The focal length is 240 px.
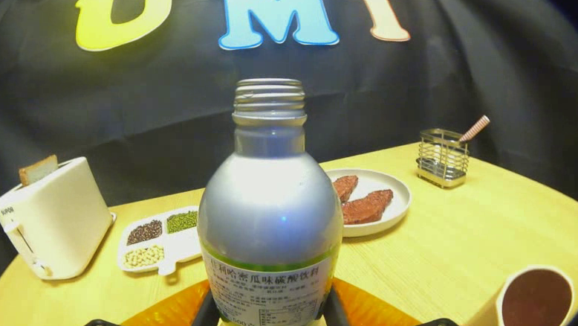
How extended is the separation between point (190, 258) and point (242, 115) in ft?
0.885

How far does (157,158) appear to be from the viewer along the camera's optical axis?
0.538 metres

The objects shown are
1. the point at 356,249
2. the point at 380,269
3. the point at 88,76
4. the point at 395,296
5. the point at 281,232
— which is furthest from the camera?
the point at 88,76

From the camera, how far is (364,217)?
0.312 metres

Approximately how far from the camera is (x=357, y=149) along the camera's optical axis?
0.748 metres

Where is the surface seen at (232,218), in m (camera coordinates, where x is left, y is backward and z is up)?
(0.020, -0.081, -0.022)

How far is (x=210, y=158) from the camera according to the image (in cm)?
59.1

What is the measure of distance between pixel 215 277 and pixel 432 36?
1.118 metres

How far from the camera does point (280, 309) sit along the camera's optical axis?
87 millimetres

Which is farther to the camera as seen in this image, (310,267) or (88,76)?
(88,76)

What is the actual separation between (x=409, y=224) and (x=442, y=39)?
3.199 feet

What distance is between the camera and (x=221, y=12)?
0.502 m

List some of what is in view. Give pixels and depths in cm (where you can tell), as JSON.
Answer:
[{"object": "orange mat", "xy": [161, 316], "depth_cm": 8.0}, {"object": "pale cup", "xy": [533, 309]}, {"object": "wire holder", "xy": [442, 156]}, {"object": "silver bottle", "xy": [270, 219], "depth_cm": 8.0}, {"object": "plate", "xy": [397, 205], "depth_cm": 34.9}, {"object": "round wooden table", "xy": [458, 257], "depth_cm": 22.5}]

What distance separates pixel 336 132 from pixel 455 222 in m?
0.470

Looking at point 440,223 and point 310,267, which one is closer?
point 310,267

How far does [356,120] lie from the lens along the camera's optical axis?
0.722m

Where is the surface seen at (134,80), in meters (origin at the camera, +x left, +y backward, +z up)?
(0.365, -0.470, 0.241)

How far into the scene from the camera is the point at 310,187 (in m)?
0.090
